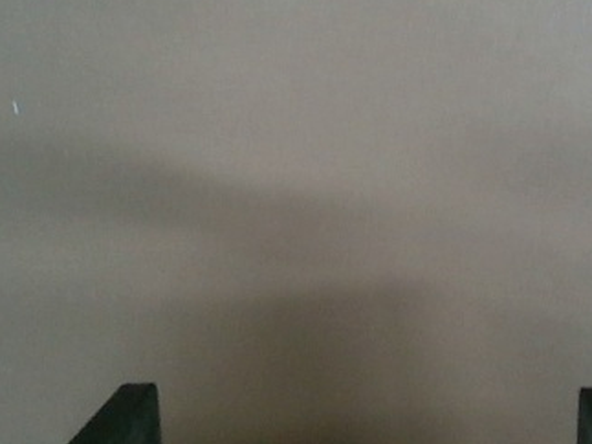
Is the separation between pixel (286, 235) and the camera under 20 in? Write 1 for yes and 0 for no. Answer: 1
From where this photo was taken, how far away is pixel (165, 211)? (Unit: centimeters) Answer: 29.0 cm.
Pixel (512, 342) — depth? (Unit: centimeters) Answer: It's about 30.3 cm away.
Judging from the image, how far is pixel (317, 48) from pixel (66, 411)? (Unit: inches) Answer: About 7.3 in apart.
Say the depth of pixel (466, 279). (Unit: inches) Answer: Approximately 11.6 in.
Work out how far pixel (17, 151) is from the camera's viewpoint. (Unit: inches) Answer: Close to 11.2 in.
